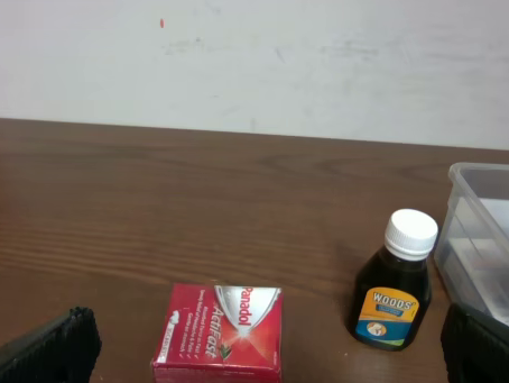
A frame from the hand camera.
Pushing the white cap at (412, 229) rightward: does that bring it nearer the image centre?
A) no B) yes

A)

Which way should the camera pan to push the white cap at (412, 229) out of the frame as quickly as possible: right or left?
A) right B) left

B)

From which side should air be blown at the bottle at (391, 290) to move it toward the photo's middle, right or left?
A) right B) left

A)

